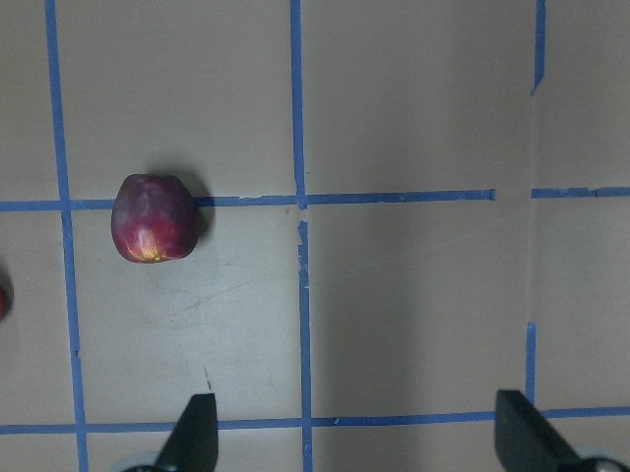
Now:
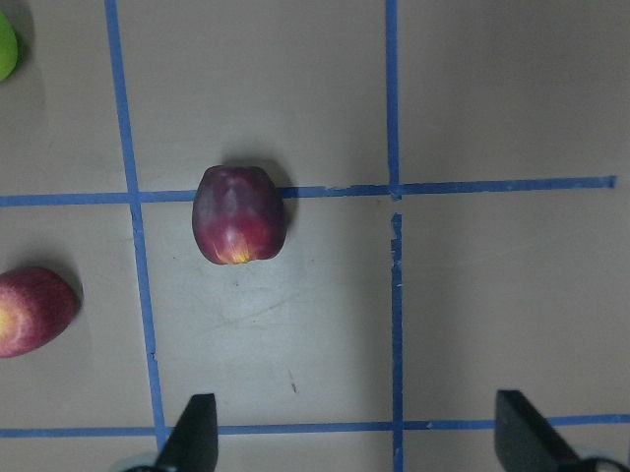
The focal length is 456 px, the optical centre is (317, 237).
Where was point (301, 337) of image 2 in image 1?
[217, 336]
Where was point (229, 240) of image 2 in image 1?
[140, 237]
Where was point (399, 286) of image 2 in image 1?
[306, 288]
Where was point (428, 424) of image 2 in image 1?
[335, 420]
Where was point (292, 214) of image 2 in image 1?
[209, 222]
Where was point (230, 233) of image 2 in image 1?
[141, 231]
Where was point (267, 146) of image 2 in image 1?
[186, 160]
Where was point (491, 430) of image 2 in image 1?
[396, 427]
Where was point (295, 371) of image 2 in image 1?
[211, 369]
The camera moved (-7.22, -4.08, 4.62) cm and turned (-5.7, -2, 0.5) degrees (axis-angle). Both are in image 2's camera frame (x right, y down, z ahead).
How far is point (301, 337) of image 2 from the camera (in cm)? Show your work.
In image 1: (217, 336)
Lens distortion: small
Corrected for the turn = (217, 336) rotated by (5.7, 2, -0.5) degrees = (236, 290)
Shift in x = 236 − 301 = -65 px
Pixels from centre = 236 − 317 = -81 px
Depth = (focal length × move right − pixels from centre × move ahead) ÷ shift = (456 × (-7.22) − (-81) × 4.62) ÷ (-65) = (-3292.32 − (-374.22)) ÷ (-65) = -2918.1 ÷ (-65) = 44.9 cm
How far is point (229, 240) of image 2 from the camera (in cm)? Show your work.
In image 1: (140, 237)
Lens distortion: small
Corrected for the turn = (140, 237) rotated by (5.7, 2, -0.5) degrees = (157, 193)
Shift in x = 157 − 229 = -72 px
Pixels from centre = 157 − 317 = -160 px
Depth = (focal length × move right − pixels from centre × move ahead) ÷ shift = (456 × (-7.22) − (-160) × 4.62) ÷ (-72) = (-3292.32 − (-739.2)) ÷ (-72) = -2553.12 ÷ (-72) = 35.5 cm
